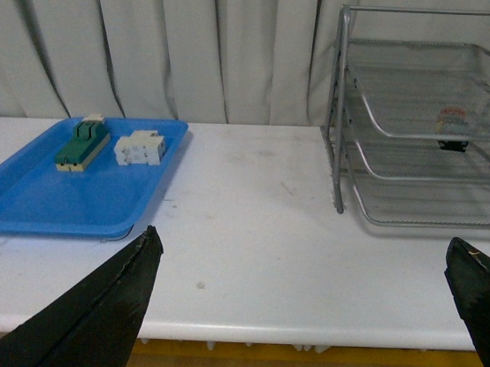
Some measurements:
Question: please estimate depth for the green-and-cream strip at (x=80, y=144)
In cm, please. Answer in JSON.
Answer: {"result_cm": 62.2}

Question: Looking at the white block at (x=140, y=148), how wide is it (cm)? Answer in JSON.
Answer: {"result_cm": 8.6}

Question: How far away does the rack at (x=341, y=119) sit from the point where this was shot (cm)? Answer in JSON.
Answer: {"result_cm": 52.9}

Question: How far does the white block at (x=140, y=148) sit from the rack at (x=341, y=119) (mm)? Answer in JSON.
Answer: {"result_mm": 338}

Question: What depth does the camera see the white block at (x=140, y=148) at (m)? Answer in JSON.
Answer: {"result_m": 0.601}

